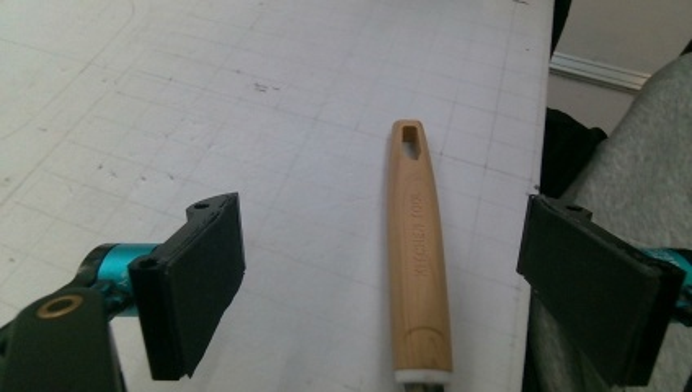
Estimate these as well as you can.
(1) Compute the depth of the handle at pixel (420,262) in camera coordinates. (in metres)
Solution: 0.141
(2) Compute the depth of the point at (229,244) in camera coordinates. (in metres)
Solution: 0.090
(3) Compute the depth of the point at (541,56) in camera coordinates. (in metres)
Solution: 0.228
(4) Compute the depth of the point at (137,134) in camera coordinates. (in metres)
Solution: 0.195
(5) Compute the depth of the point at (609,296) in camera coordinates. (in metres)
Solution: 0.070
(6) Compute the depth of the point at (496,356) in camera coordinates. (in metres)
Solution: 0.143
